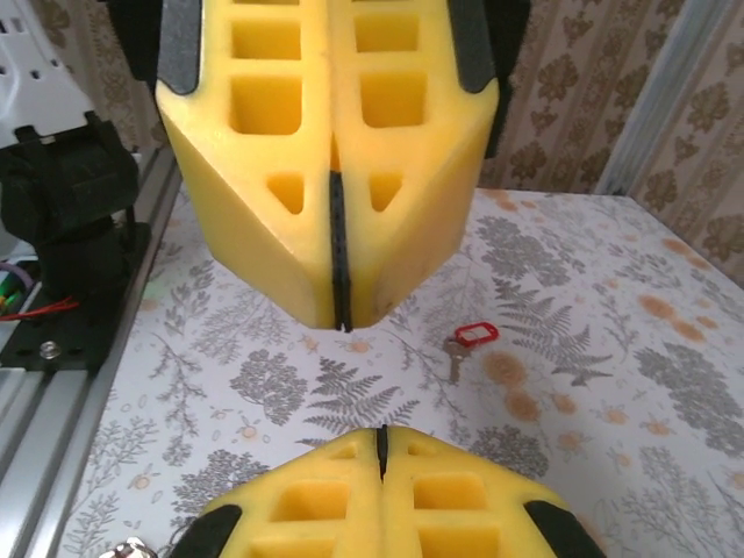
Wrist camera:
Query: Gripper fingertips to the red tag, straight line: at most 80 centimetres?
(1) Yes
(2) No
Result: 1
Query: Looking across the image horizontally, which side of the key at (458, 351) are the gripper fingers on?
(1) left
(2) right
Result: 1
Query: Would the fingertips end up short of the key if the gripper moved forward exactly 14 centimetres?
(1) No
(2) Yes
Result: 2
